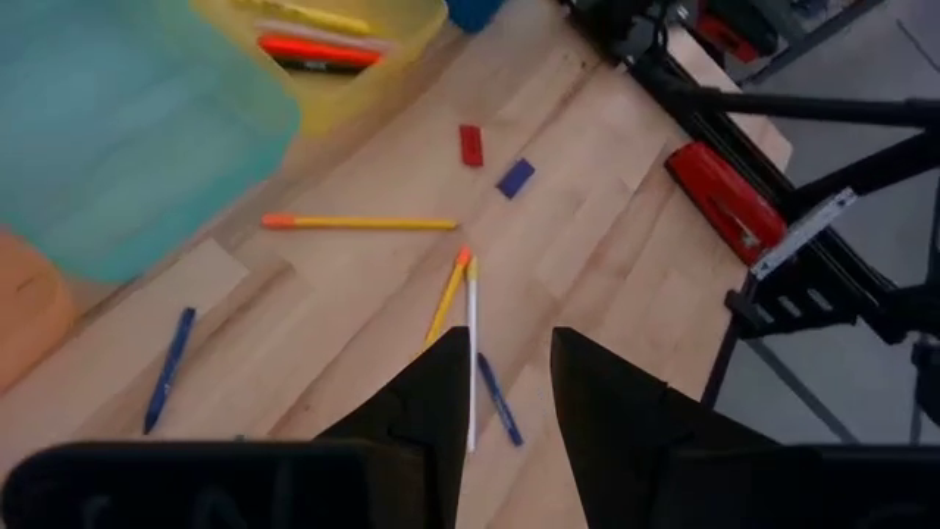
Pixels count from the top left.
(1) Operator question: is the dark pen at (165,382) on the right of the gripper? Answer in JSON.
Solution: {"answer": false}
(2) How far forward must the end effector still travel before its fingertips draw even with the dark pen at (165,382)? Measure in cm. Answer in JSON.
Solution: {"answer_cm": 17.9}
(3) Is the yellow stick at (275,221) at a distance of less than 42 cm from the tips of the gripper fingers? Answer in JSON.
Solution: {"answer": true}
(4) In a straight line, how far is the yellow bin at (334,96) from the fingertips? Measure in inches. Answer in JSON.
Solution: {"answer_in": 14.4}
